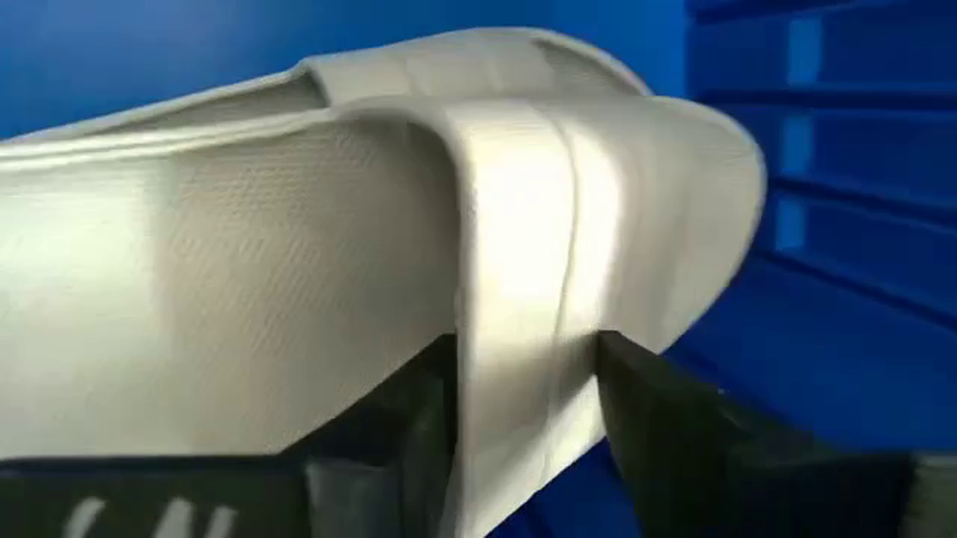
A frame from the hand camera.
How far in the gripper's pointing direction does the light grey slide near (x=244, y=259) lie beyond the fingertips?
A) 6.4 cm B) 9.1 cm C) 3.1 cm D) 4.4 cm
C
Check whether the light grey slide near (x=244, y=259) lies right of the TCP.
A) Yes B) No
B
